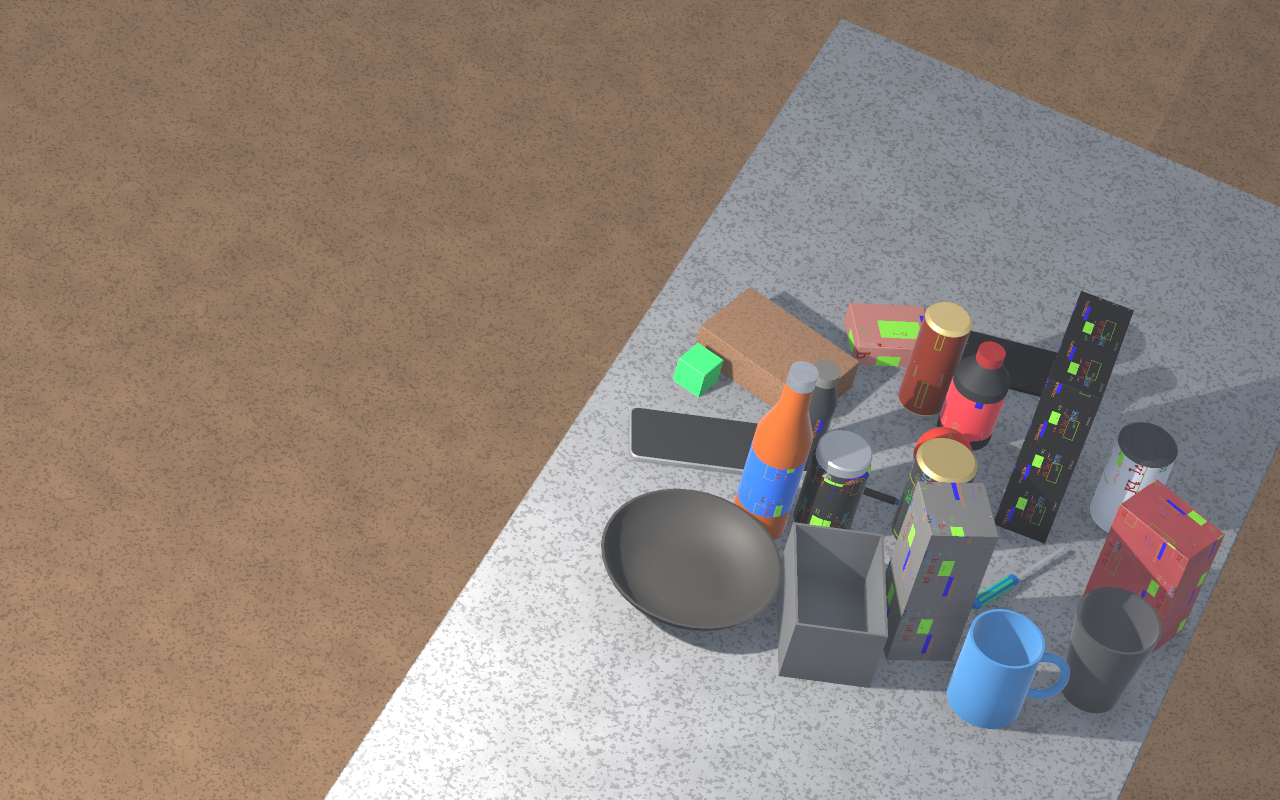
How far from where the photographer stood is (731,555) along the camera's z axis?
4045 mm

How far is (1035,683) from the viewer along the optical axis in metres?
4.01

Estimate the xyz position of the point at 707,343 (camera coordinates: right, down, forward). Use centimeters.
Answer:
(7.4, -6.2, 423.4)

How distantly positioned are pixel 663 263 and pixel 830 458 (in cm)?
156.0

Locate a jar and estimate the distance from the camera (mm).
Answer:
[834,481], 4026 mm

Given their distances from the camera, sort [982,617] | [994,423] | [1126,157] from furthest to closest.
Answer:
[1126,157]
[994,423]
[982,617]

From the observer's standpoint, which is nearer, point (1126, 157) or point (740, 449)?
point (740, 449)

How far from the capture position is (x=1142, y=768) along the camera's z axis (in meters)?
5.06

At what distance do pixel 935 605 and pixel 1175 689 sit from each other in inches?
51.36

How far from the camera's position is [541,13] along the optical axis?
588.3cm

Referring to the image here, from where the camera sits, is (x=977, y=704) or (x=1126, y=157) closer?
(x=977, y=704)

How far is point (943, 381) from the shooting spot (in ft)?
13.83

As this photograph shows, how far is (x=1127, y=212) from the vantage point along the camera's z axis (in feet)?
14.95

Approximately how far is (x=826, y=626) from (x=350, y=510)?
124.5cm

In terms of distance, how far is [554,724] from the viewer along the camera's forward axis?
3.85 meters

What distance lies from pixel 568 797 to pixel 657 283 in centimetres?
181.6

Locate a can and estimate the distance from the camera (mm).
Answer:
[1132,468], 4106 mm

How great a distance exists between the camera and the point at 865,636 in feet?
12.82

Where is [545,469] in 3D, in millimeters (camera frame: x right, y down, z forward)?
(-100, 74, 4094)
